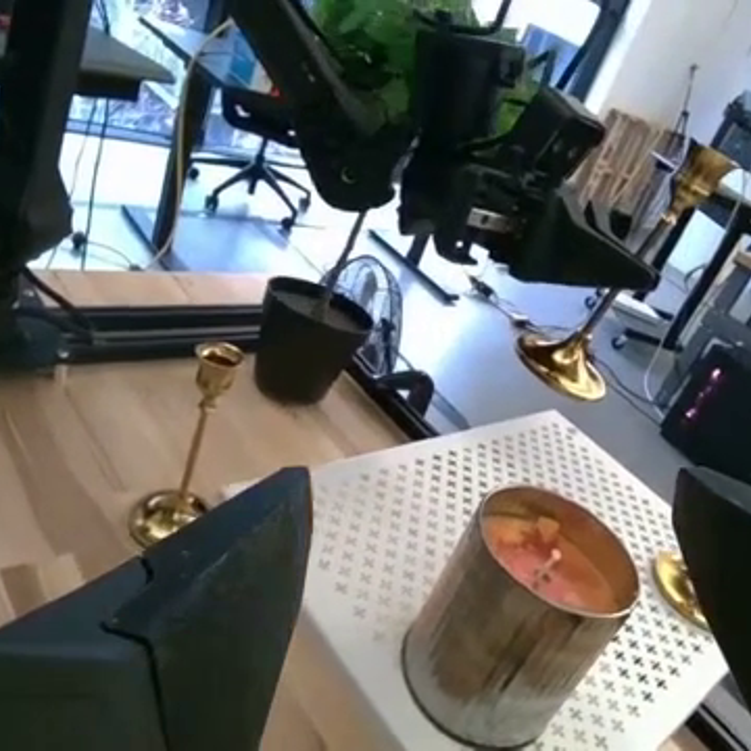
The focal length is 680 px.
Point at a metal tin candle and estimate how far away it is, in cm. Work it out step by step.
Position in the image: (528, 606)
Opposite edges: (443, 573), (587, 669)
Apparent size = √((587 − 443)² + (669 − 573)²) = 173 px
Real size ≈ 7.0 cm
Distance = focal length × real size / apparent size = 680 × 7.0 / 173 = 27.5 cm
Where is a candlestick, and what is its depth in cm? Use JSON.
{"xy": [167, 510], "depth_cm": 52.3}
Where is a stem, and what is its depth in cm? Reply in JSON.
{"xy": [320, 305], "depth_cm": 70.5}
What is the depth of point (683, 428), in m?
3.070
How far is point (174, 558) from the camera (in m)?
0.073
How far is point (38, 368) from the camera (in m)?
0.601
